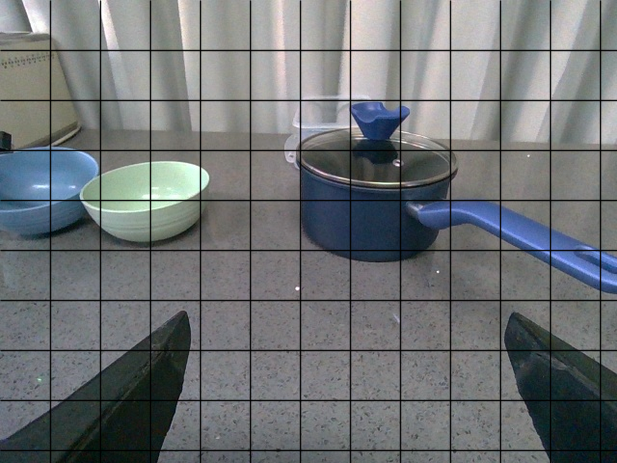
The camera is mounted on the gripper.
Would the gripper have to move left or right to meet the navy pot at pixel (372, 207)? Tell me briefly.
Right, no doubt.
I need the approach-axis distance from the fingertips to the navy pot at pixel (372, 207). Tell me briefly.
Estimated 0.24 m.
